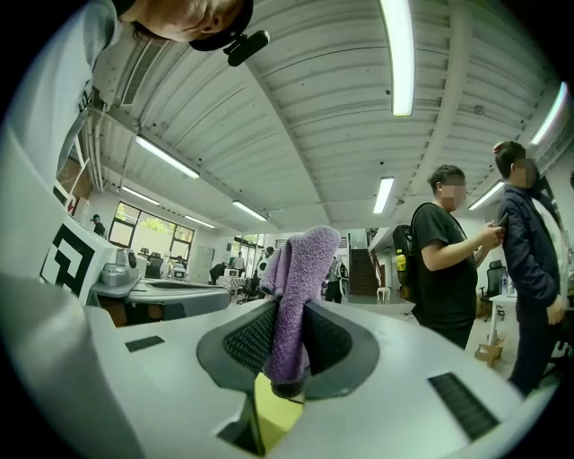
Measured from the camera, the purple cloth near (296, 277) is 0.10 m away.
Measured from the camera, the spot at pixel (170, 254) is 4.32 m away.
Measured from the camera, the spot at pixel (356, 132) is 1.72 m away.
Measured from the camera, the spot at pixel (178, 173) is 2.61 m away.
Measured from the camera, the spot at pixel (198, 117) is 1.54 m away.
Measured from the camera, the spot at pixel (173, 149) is 2.04 m away.
